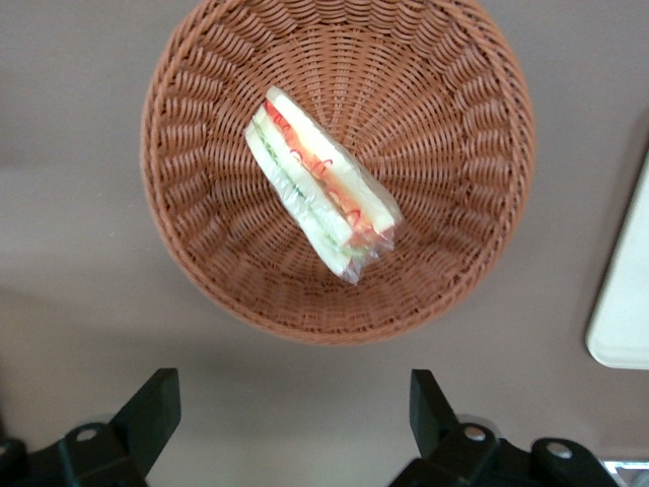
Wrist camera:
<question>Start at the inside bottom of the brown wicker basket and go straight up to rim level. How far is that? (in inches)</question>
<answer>1.7 inches</answer>
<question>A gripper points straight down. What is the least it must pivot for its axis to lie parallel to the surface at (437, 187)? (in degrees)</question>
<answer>88 degrees</answer>
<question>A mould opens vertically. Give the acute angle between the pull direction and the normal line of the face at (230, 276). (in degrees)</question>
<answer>60 degrees</answer>
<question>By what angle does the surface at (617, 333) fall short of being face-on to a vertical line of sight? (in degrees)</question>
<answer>1 degree</answer>
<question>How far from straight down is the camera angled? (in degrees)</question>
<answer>20 degrees</answer>
